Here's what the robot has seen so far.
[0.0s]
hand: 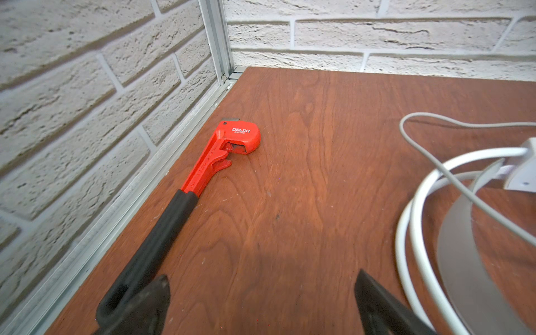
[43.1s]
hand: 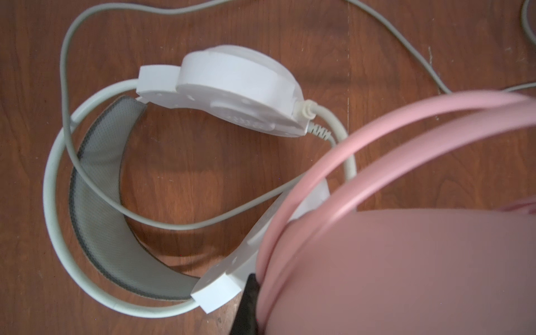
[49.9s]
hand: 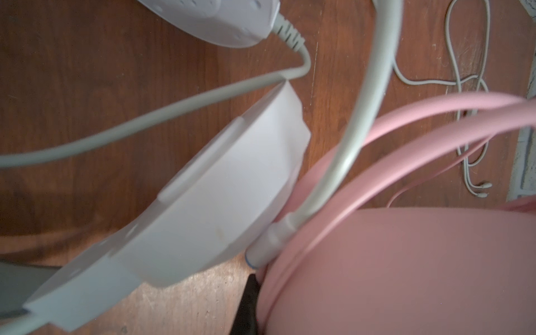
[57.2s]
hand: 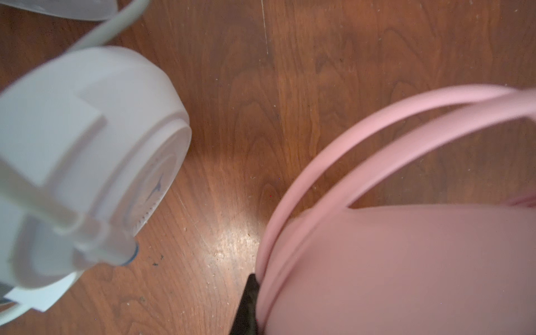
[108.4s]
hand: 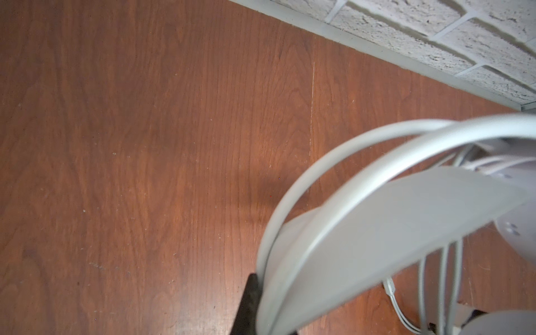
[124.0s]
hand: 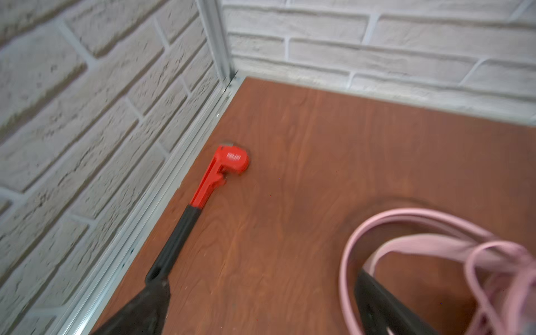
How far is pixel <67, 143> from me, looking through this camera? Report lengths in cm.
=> 22.8 cm
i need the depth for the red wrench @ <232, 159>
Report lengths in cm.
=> 31.0 cm
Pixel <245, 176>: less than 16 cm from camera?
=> nope
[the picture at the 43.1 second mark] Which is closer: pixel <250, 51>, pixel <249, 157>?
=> pixel <250, 51>
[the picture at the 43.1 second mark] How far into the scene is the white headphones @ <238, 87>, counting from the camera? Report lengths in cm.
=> 10.1 cm
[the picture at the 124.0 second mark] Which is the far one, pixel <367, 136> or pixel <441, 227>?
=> pixel <367, 136>
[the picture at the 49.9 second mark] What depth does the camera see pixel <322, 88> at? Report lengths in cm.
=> 17.9 cm
